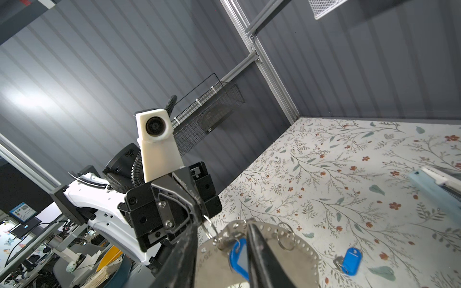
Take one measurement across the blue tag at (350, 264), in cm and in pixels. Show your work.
Actual span ≈ 4.8 cm
Edges: (347, 274), (356, 248)
Apparent span = √((356 - 347)² + (274 - 248)²) = 28 px
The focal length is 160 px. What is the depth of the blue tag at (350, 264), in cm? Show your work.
Distance = focal length · actual span / apparent span = 160 · 4.8 / 28 = 27.4 cm
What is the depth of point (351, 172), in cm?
43.2
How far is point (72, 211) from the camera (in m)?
0.382
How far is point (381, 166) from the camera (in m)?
0.395
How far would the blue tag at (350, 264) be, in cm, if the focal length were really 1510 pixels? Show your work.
Distance = focal length · actual span / apparent span = 1510 · 4.8 / 28 = 258.9 cm
